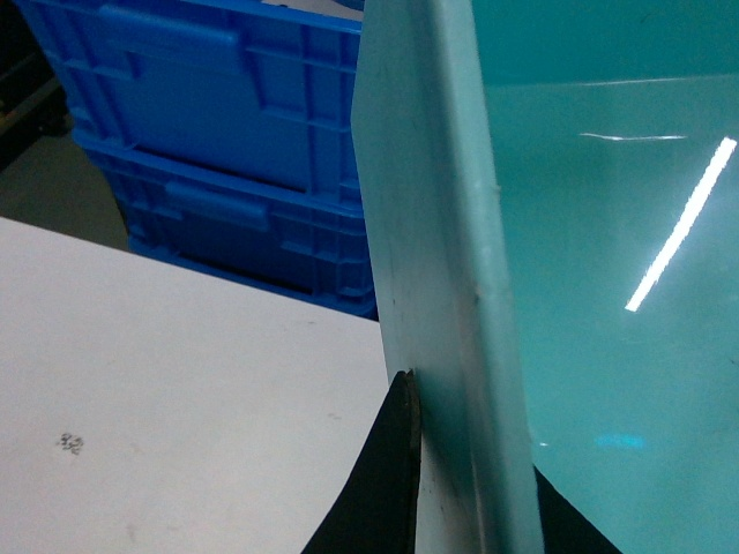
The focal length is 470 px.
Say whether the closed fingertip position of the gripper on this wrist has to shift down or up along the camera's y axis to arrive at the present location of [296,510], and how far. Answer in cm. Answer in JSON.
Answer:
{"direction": "down", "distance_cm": 13.3}

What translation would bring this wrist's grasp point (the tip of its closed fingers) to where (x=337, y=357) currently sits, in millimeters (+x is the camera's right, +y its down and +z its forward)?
(-45, 36, 292)

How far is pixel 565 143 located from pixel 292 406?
289 mm

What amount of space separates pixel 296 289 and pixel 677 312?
0.420m

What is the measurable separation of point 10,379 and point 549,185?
43.6cm

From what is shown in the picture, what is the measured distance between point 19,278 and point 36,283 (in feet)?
0.057

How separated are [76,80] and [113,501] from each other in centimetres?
35.0

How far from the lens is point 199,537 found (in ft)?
1.043

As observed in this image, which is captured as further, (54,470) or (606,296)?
(54,470)

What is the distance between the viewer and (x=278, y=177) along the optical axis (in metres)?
0.407

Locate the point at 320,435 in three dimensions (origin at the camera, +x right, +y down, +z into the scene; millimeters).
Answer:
(-46, 113, 355)

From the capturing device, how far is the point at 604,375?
154 millimetres

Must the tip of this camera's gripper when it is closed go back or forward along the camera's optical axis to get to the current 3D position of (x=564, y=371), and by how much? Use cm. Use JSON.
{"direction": "forward", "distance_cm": 5.1}

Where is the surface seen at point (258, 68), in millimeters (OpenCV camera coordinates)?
(-89, -159, 336)

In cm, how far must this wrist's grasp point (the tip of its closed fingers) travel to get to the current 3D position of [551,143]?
10.4

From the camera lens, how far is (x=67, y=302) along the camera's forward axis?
0.422m

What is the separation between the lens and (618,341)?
156 mm

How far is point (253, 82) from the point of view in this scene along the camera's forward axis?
0.344 metres

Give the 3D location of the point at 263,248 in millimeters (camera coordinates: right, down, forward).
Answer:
(-121, -41, 486)

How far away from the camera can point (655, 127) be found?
6.46 inches

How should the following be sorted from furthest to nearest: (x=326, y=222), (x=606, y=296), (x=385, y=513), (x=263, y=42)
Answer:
1. (x=326, y=222)
2. (x=263, y=42)
3. (x=606, y=296)
4. (x=385, y=513)

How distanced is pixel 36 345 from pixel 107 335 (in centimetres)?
5.8

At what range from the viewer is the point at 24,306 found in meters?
0.418

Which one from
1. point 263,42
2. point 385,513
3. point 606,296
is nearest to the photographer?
point 385,513

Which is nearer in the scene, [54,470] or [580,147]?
[580,147]

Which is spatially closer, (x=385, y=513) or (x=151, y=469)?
(x=385, y=513)

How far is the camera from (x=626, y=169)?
0.161 m
